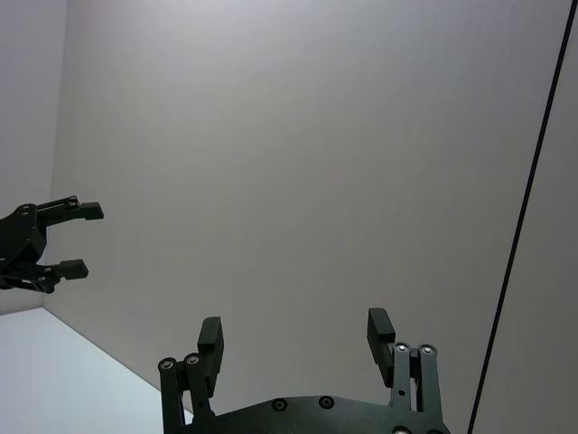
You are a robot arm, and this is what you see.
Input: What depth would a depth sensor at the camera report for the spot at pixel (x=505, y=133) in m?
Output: 0.359
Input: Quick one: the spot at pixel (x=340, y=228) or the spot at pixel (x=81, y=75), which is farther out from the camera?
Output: spot at pixel (x=81, y=75)
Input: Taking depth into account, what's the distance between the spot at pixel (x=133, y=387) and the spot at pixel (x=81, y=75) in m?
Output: 0.656
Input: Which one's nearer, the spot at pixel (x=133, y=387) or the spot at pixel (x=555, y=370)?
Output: spot at pixel (x=555, y=370)
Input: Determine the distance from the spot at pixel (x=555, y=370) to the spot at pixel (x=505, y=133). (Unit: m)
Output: 0.236
